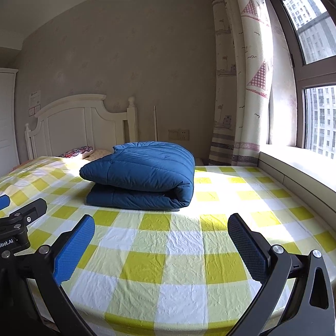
farther target (the patterned pillow at (x=78, y=152), the white headboard at (x=75, y=121))	the white headboard
farther target (the spot at pixel (x=257, y=260), the spot at pixel (x=185, y=70))	the spot at pixel (x=185, y=70)
farther target (the spot at pixel (x=129, y=236), the spot at pixel (x=39, y=121))	the spot at pixel (x=39, y=121)
farther target (the spot at pixel (x=66, y=102), the spot at pixel (x=278, y=191))	the spot at pixel (x=66, y=102)
depth at the spot at pixel (x=125, y=140)	137.7 cm
estimated 3D distance, the spot at pixel (x=185, y=70) to the patterned pillow at (x=78, y=152)	110.5 cm
line length the spot at pixel (x=39, y=121) to the spot at pixel (x=129, y=236)	199.6 cm
the spot at pixel (x=125, y=140)–the white headboard at (x=75, y=121) distance	59.8 cm
